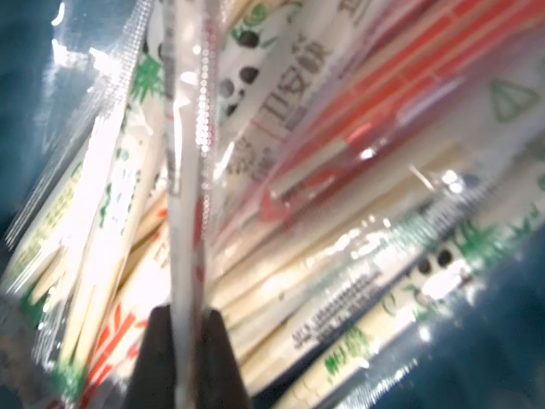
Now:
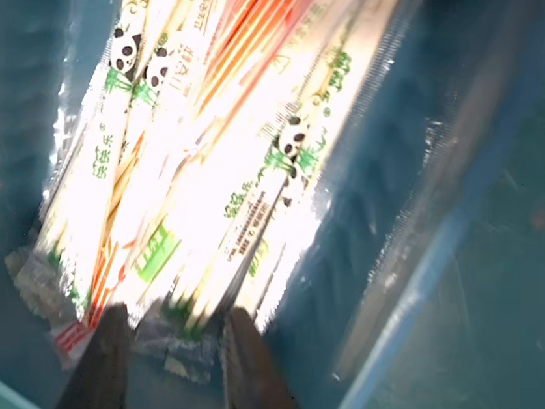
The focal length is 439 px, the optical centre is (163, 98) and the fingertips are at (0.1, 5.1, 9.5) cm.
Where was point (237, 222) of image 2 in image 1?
[322, 302]
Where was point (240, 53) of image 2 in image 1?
[417, 69]
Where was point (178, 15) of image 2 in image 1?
out of view
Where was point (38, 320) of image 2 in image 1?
[2, 394]
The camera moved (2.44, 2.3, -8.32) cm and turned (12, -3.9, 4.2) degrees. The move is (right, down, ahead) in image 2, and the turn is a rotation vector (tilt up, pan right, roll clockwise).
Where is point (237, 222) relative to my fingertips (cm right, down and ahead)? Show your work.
Match in image 1: (322, 302)
Lens distortion: small
With the camera's turn undone = (322, 302) rotated by (-12, 3.9, -4.2) degrees = (402, 421)
Disparity in y = 421 - 222 = 199 px
Pixels from centre = 421 - 98 = 323 px
Depth = (focal length * move down - pixels from centre * move ahead) / disparity = (439 * 2.3 - 323 * (-8.32)) / 199 = (1009.7 - (-2687.36)) / 199 = 3697.06 / 199 = 18.6 cm
Right of the camera: about 3.1 cm
Down from the camera: about 4.9 cm
Offset = (right, down, depth) - fingertips = (3.1, 4.9, 18.6) - (0.1, 5.1, 9.5) = (3.0, -0.2, 9.1) cm
Would closing now pinch that exact spot? no
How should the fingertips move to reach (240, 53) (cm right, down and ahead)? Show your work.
Match in image 1: (417, 69)
Lens distortion: small
With the camera's turn undone = (417, 69) rotated by (-12, 3.9, -4.2) degrees = (460, 141)
Disparity in x = 460 - 240 = 220 px
Pixels from centre = 460 - 163 = 297 px
Depth = (focal length * move right - pixels from centre * move ahead) / disparity = (439 * 2.44 - 297 * (-8.32)) / 220 = (1071.16 - (-2471.04)) / 220 = 3542.2 / 220 = 16.1 cm
Right of the camera: about 2.8 cm
Down from the camera: about -1.5 cm
Offset = (right, down, depth) - fingertips = (2.8, -1.5, 16.1) - (0.1, 5.1, 9.5) = (2.7, -6.6, 6.6) cm
Would closing now pinch that exact spot? no
